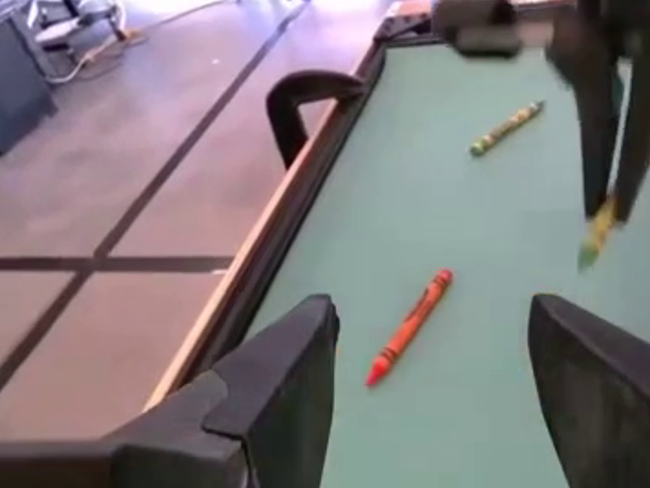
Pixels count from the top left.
Operator: Distance of point <53, 351> from the lens? In metres, please. Number only.
Robot: 1.71
Operator: Report the depth difference of point <537, 254> with respect to point <619, 377>. In metres, please. Number only.
Robot: 0.30
Operator: I'd like to know the distance between point <196, 8> and point <15, 423>. In metres, please. Number only.
Robot: 3.30
Operator: Measure how far point <610, 44> and point <537, 254> are from each other. In metres, please. Number only.
Robot: 0.16
Operator: Length of the straight line joining point <132, 350> and point <53, 351>? In metres, please. Number only.
Robot: 0.26
Operator: Of point <610, 44> and point <132, 350>, which has the smaller depth?
Robot: point <610, 44>
Operator: Point <196, 8> or point <15, 423>, farther from camera?
Robot: point <196, 8>
